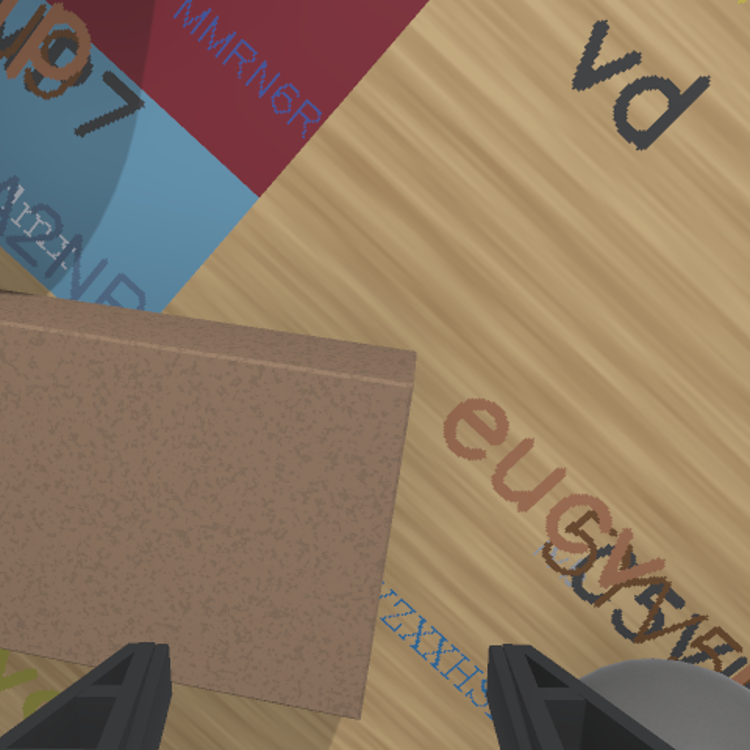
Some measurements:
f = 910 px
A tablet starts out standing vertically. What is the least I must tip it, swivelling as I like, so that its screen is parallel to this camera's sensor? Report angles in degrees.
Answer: 76 deg.
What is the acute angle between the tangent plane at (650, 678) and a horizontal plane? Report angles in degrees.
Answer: 88 deg.
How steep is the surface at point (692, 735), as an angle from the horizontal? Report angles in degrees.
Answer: 63 deg.
